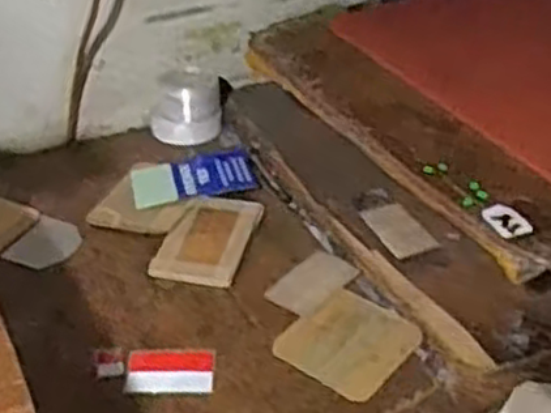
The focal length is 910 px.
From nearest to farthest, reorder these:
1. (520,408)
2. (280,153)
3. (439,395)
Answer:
(520,408) → (439,395) → (280,153)

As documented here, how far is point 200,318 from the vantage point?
0.918 m

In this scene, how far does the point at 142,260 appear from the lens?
0.999 meters

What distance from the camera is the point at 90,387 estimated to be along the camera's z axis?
832 millimetres

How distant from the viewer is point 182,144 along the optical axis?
3.953ft

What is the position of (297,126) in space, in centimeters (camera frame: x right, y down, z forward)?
(2.6, -10.0, 114.1)

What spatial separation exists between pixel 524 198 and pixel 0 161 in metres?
0.683

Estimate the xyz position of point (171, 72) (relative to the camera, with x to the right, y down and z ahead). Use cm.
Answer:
(-14.2, -18.2, 123.5)

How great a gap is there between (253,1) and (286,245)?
1.268ft

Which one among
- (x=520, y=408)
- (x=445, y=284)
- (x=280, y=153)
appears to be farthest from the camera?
(x=280, y=153)

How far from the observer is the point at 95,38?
113.9cm

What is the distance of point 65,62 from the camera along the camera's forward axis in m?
1.137

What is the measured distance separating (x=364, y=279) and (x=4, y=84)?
51.1 centimetres

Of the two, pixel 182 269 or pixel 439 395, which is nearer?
pixel 439 395

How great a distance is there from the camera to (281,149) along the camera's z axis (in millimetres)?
1147

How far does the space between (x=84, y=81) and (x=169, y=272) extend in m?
0.338

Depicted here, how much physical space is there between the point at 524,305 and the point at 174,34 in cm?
58.2

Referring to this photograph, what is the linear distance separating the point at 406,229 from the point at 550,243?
0.992 ft

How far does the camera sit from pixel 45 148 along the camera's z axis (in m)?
1.184

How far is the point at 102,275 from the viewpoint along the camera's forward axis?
980mm

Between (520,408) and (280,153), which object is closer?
(520,408)

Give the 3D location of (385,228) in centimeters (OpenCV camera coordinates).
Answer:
(12.0, 2.4, 100.6)

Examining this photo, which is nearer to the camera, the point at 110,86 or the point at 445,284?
the point at 445,284
